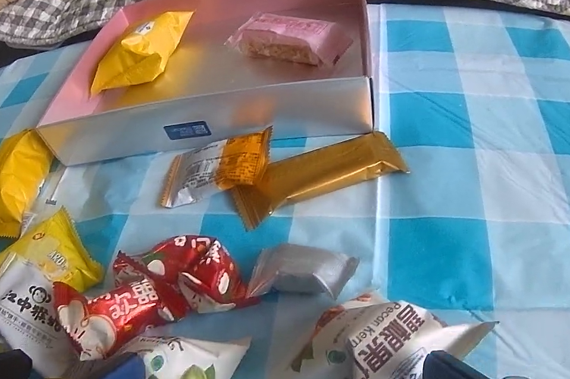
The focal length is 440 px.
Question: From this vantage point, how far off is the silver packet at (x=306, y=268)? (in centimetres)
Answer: I'd estimate 20.9 cm.

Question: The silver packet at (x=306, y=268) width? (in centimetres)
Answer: About 2.4 cm.

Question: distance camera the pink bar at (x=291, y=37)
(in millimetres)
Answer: Around 311 mm.

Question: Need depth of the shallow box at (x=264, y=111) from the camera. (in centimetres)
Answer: The depth is 27.2 cm.

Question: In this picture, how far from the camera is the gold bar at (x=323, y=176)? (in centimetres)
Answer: 25.3 cm or so.

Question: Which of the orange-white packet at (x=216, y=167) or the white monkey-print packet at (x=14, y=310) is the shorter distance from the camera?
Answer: I'd say the white monkey-print packet.

